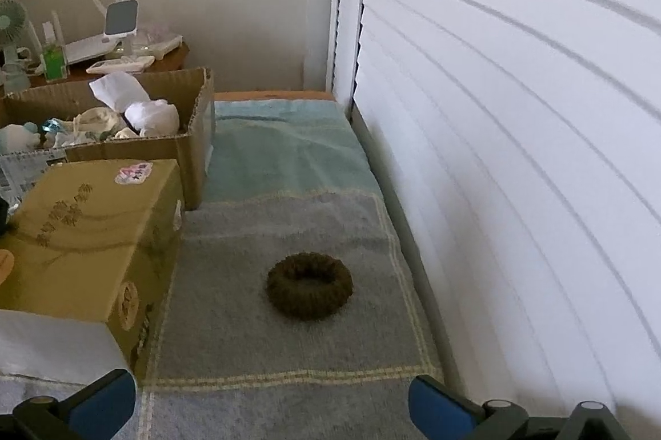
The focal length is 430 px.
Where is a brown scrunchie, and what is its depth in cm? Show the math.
Location: (311, 284)
Endpoints: (267, 286), (352, 286)
Size in the image = 352 - 267 = 85 px
Real size: about 4.8 cm
Depth = focal length * real size / size in the image = 430 * 4.8 / 85 = 24.3 cm
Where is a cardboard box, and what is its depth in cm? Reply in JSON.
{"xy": [67, 291], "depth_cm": 17.7}
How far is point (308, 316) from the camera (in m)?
0.233
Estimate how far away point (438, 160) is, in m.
0.250
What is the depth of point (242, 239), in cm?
27.9
